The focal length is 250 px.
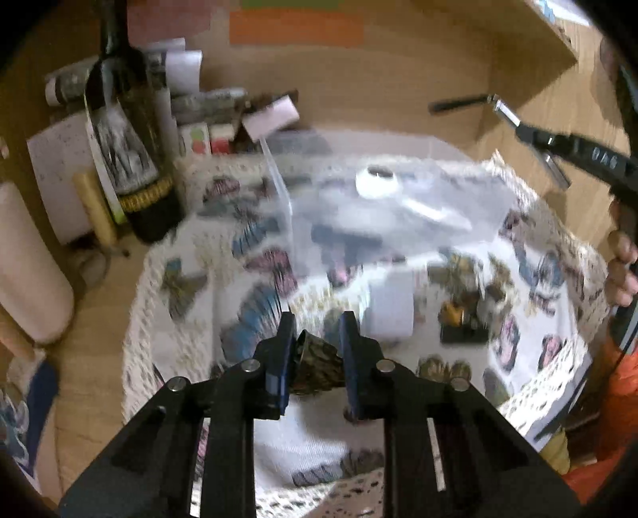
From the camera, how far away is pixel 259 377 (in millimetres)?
73

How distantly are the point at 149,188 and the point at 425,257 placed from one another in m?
0.279

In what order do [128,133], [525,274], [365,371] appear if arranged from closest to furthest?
1. [365,371]
2. [128,133]
3. [525,274]

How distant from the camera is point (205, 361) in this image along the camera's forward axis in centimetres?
13.3

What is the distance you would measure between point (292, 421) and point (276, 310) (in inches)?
3.18

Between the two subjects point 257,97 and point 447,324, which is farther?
point 257,97

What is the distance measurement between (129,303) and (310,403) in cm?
18.1

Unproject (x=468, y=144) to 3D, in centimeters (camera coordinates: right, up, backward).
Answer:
(35.0, 26.4, -45.0)

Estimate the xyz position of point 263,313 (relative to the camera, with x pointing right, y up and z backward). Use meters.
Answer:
(-0.040, -0.041, -0.172)

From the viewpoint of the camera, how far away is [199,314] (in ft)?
0.533

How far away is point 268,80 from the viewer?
0.982ft

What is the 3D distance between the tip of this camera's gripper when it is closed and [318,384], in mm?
36

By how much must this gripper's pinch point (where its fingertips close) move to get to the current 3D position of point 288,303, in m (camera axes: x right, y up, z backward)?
(-0.022, 0.000, -0.049)

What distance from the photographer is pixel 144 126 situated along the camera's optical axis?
15.6 centimetres

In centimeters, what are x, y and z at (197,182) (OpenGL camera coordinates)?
(-15.0, 9.3, -27.0)

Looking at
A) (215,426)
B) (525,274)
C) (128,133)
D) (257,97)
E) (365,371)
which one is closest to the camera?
(215,426)

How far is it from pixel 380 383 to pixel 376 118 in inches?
17.12

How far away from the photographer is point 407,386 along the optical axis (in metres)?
0.066

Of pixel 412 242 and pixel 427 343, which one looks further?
pixel 412 242

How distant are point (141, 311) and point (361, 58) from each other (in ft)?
1.471

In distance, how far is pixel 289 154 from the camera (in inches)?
11.37

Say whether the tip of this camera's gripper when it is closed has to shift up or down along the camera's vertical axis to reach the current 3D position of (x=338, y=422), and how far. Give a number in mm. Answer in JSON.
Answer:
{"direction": "down", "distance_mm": 63}

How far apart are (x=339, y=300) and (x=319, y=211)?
0.233 feet

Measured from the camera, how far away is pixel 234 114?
24.3cm

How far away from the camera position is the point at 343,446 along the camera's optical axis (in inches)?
4.28

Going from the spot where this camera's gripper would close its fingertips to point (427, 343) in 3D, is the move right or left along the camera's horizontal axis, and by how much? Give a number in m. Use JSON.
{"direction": "right", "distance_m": 0.081}

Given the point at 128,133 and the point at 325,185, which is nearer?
the point at 128,133
